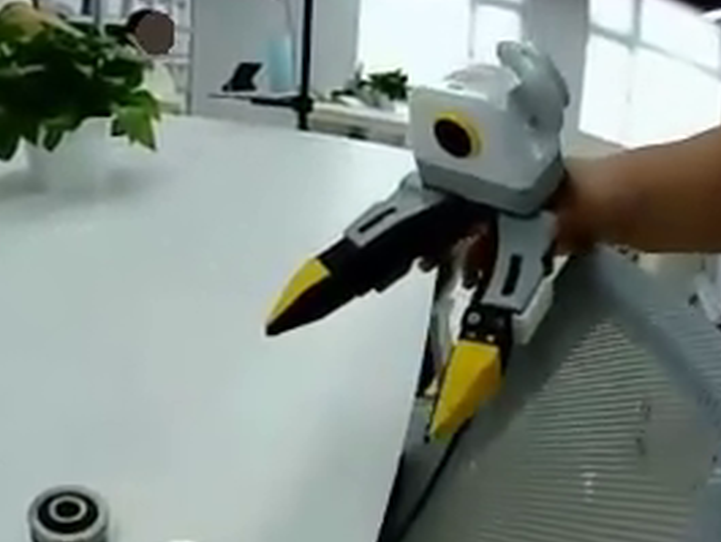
Prompt: How far does pixel <216, 281> lie from the point of view of this shot? A rough figure will do.
Response: Around 0.58 metres.

Prompt: Which of these two is further from the camera: pixel <126, 540>, pixel <224, 469>?
Response: Pixel <224, 469>.

Prompt: What distance is pixel <39, 328> from the camera at? A rough figure will do.
Response: Around 0.43 metres.

Prompt: Compute the depth of pixel <9, 93> in camera coordinates. A rough figure will do.
Response: Around 0.73 metres.

Prompt: Pixel <360, 241> is how far from the camera? A rough figure will do.
Response: Around 0.33 metres.

Prompt: Estimate how far from the lens pixel <85, 336> is. A rough figure will do.
Response: Around 0.43 metres.

Prompt: If you measured straight from pixel <360, 241> to pixel <9, 93> with a ruler, what would you get? A rough figure will do.
Response: Around 0.70 metres.

Prompt: need distance pixel <224, 469> to pixel <126, 540>
A rough figure will do.
Response: Around 0.08 metres.

